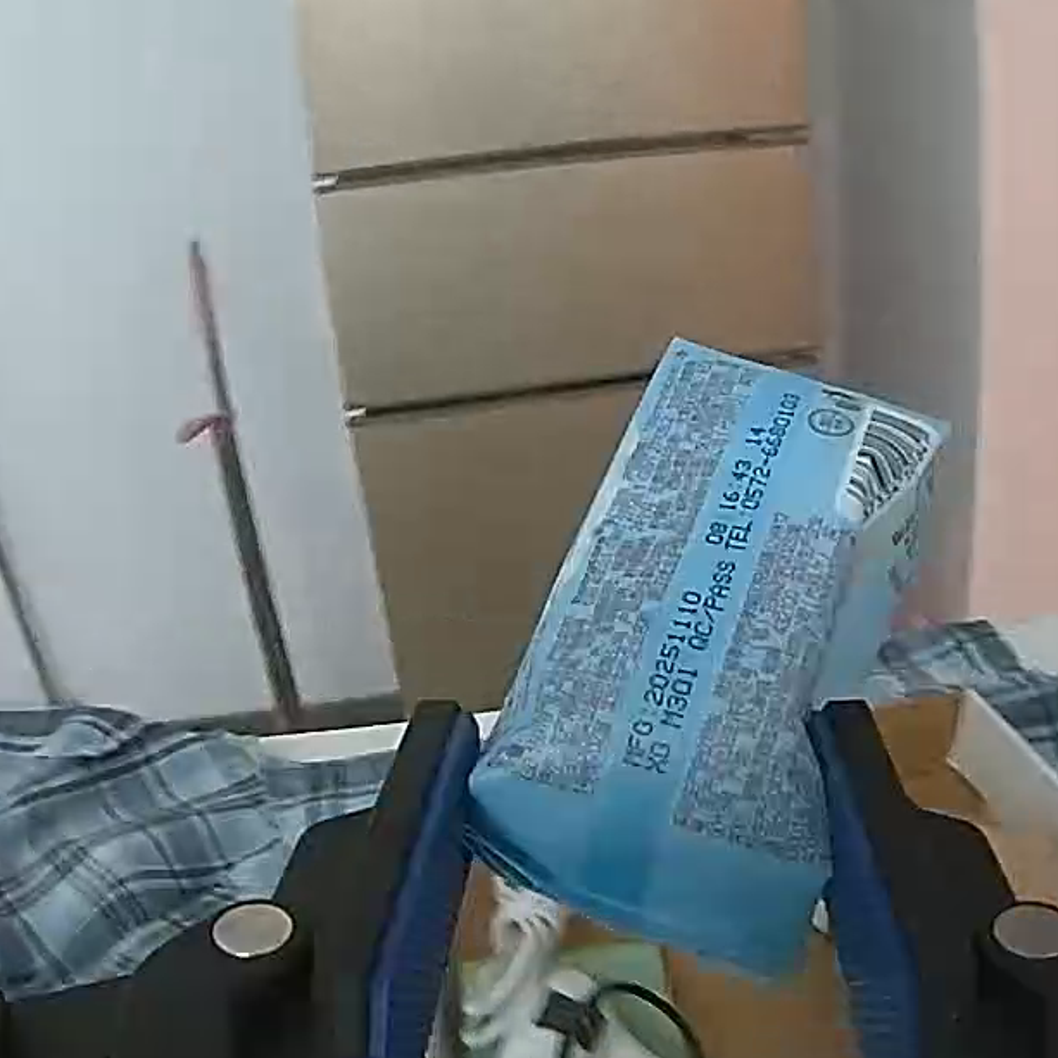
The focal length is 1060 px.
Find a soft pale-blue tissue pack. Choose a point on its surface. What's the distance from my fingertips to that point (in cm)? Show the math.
Where the fingertips would meet: at (639, 730), depth ≈ 13.1 cm
Soft pale-blue tissue pack: at (732, 579), depth ≈ 12.2 cm
Ahead = object depth - fingertip depth = 12.2 - 13.1 = -0.9 cm
Right of the fingertips ≈ 1.1 cm
Down from the fingertips ≈ -2.0 cm
Straight-line distance = √(ahead² + right² + down²) = √((-0.9)² + 1.1² + (-2.0)²) = 2.5 cm
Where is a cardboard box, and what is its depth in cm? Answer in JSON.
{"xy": [780, 1038], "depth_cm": 31.5}
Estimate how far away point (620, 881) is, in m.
0.107
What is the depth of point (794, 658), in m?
0.116
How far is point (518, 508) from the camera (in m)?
1.171
